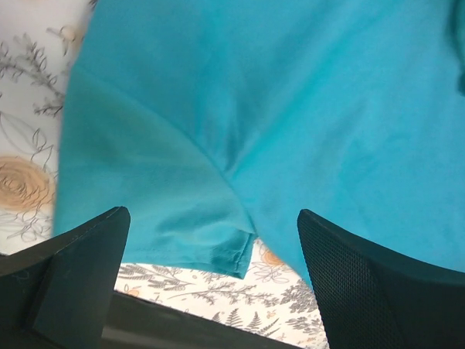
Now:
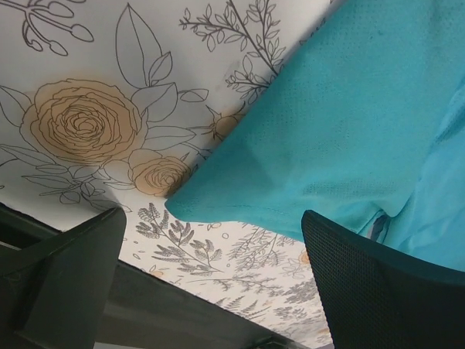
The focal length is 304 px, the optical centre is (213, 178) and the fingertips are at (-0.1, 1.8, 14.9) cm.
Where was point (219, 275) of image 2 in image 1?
[194, 288]
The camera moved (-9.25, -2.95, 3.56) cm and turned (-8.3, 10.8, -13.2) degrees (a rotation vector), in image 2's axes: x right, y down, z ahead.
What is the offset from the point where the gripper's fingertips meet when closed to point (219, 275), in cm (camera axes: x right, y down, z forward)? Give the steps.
Match in image 1: (194, 288)
Lens distortion: small
Without the rotation = (194, 288) rotated by (8.3, -10.8, 13.2) degrees = (118, 230)
Shift in x = 118 − 219 = -101 px
Pixels from centre = 118 − 213 = -95 px
Depth = (focal length × move right − pixels from centre × move ahead) ÷ shift = (304 × (-9.25) − (-95) × 3.56) ÷ (-101) = (-2812 − (-338.2)) ÷ (-101) = -2473.8 ÷ (-101) = 24.5 cm
Right of the camera = (x − centre x) × depth ÷ focal length = (219 − 213) × 24.5 ÷ 304 = 0.5 cm
Down from the camera = (y − centre y) × depth ÷ focal length = (275 − 178) × 24.5 ÷ 304 = 7.8 cm
Offset = (right, down, depth) − fingertips = (0.5, 7.8, 24.5) − (-0.1, 1.8, 14.9) = (0.6, 6.0, 9.6) cm
Between the fingers? no
